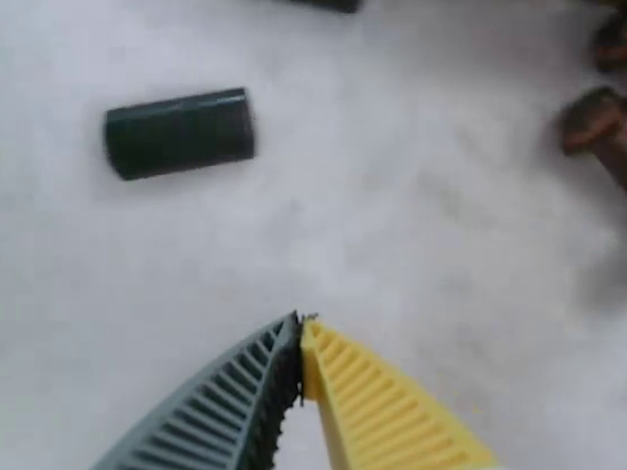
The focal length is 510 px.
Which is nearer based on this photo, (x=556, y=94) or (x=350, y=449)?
(x=350, y=449)

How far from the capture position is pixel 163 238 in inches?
5.53

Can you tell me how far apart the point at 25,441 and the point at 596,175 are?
17.3 centimetres

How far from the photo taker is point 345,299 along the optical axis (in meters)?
0.143

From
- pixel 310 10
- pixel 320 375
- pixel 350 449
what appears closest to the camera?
pixel 350 449

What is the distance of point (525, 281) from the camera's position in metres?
0.144

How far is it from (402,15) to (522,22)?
1.32 inches

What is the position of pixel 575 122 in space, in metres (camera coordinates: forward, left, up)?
(0.130, -0.067, 0.029)

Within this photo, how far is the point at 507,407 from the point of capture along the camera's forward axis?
14.6 cm

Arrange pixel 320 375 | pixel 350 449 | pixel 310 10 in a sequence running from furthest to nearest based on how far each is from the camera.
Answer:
pixel 310 10 → pixel 320 375 → pixel 350 449

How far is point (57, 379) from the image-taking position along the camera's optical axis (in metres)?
0.141

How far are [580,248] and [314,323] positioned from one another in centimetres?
8.0

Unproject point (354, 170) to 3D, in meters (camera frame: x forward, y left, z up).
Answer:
(0.141, -0.011, 0.018)

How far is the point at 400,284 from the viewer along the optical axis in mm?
143

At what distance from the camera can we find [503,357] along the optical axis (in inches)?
5.72

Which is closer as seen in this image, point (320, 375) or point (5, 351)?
point (320, 375)

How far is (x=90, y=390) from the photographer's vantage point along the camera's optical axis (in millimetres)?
142

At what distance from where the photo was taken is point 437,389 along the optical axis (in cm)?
14.5

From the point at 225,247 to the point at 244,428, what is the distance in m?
0.062

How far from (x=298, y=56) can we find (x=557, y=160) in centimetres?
7.8

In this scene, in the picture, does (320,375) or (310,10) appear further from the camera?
(310,10)

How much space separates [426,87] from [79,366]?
0.397 feet

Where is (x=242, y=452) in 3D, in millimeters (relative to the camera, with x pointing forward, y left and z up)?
(84, 11, -35)
